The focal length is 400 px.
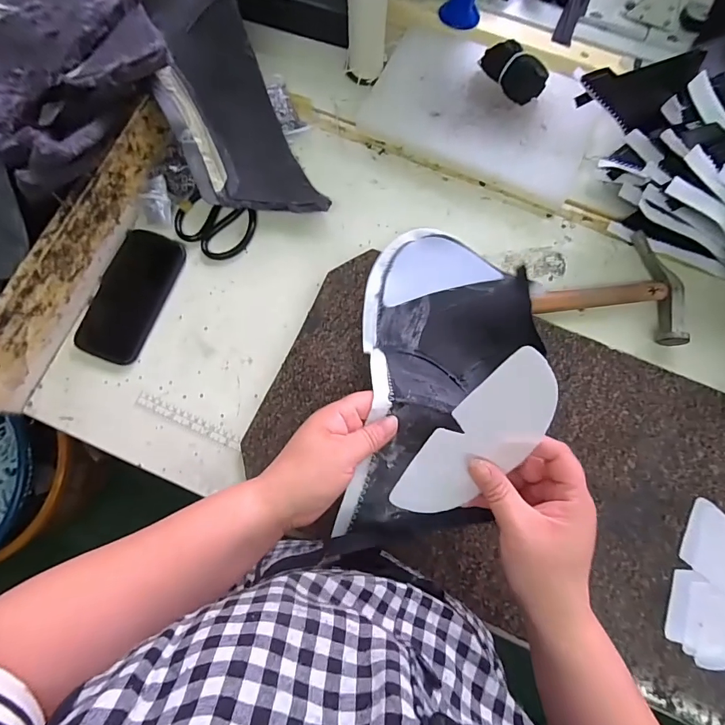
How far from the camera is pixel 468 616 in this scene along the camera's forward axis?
0.395 m

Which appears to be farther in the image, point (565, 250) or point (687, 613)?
point (565, 250)

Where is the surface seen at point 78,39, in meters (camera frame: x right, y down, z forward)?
(-0.334, -0.379, 0.475)

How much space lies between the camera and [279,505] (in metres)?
0.281

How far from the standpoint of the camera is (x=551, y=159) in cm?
53.2

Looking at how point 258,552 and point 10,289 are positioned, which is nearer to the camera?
point 258,552

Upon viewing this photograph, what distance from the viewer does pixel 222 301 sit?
51.9 centimetres

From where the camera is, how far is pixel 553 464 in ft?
0.940

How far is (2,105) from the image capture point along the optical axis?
1.372 feet

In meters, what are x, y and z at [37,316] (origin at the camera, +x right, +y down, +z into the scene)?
(-0.373, -0.053, 0.462)

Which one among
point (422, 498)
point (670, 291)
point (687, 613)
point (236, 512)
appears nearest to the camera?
point (236, 512)

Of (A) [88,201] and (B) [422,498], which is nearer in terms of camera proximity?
(B) [422,498]

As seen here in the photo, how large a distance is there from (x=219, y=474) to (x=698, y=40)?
0.901 metres

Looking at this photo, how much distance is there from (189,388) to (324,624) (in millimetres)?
360

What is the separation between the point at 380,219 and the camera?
54.0cm

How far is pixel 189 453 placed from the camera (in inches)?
18.98

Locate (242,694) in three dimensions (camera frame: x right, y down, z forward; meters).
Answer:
(-0.049, 0.137, 0.166)

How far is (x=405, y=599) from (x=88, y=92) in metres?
0.570

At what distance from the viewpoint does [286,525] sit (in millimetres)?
294

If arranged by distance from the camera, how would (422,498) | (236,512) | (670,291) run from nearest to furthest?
(236,512) < (422,498) < (670,291)

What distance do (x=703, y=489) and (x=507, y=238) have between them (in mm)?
369

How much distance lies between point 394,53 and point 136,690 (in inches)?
28.40

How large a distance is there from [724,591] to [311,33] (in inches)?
34.88
